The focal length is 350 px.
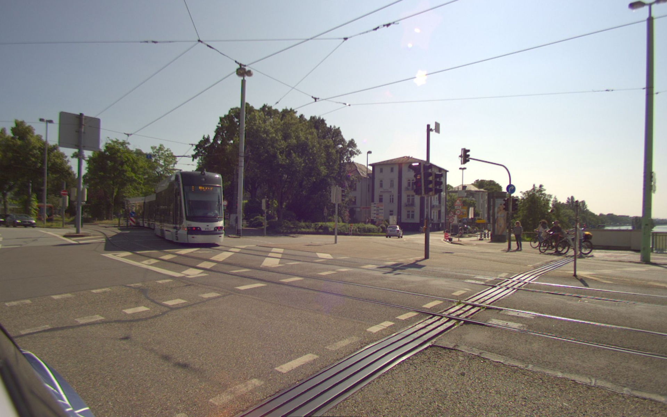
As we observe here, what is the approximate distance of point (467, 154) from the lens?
776 inches

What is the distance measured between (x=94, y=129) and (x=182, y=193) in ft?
44.4

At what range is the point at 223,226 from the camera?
1605cm

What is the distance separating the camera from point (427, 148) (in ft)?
41.3

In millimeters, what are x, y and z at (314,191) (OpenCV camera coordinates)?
(-2490, -2740, 61238)

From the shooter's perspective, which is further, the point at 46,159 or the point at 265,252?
the point at 46,159

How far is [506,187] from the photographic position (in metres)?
21.0

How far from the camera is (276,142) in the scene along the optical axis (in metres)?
34.4

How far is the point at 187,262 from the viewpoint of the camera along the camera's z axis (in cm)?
1127

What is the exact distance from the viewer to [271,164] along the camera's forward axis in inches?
1458

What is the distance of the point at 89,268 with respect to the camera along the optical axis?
10198 millimetres

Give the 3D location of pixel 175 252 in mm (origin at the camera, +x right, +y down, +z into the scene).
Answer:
(-6546, 1880, 14833)

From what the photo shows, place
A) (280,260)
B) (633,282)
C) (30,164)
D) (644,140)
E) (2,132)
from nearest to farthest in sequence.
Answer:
1. (633,282)
2. (280,260)
3. (644,140)
4. (30,164)
5. (2,132)

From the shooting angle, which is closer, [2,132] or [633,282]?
[633,282]

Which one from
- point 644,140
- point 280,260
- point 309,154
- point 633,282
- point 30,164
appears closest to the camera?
point 633,282

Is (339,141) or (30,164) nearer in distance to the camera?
(30,164)

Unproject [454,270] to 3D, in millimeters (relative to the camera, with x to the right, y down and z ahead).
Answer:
(3577, 1737, 9815)

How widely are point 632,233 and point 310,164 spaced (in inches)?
1007

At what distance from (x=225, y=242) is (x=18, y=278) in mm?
8031

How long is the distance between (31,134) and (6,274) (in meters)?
48.3

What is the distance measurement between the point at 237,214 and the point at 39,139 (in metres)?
39.1

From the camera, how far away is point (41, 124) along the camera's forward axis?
1600 inches

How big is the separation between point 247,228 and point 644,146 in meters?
37.3
